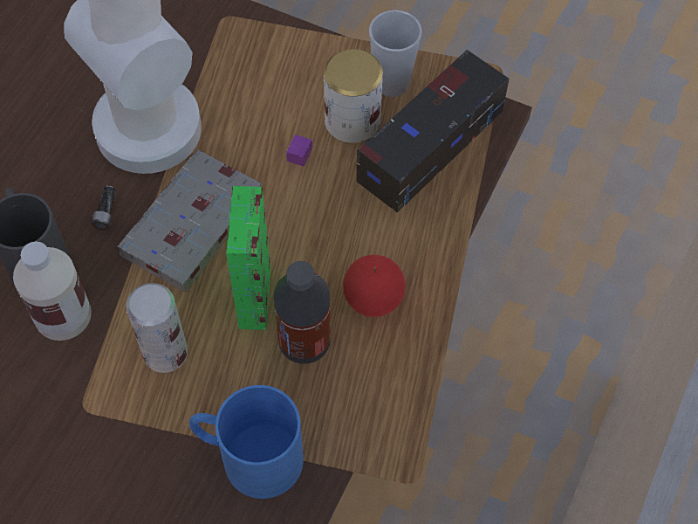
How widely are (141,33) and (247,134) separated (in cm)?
25.6

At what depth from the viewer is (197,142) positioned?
1538 mm

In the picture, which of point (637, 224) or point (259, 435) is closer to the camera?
point (259, 435)

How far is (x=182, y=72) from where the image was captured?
1.407 metres

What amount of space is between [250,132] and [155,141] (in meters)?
0.129

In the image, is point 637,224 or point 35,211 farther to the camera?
point 637,224

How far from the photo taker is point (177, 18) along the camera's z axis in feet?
5.403

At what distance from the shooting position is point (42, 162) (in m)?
1.528

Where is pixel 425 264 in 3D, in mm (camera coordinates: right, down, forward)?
(95, 3, 1458)

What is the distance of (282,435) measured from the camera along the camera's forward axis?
1343mm

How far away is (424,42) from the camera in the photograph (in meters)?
2.495

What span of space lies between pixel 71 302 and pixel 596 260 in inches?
47.05

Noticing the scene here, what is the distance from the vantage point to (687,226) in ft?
7.474

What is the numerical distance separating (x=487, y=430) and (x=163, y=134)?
34.48 inches

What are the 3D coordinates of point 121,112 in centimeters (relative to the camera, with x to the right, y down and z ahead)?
(-28.2, -18.6, 145.4)

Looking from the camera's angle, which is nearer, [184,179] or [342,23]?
[184,179]

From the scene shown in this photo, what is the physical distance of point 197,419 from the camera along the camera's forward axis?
1258 millimetres
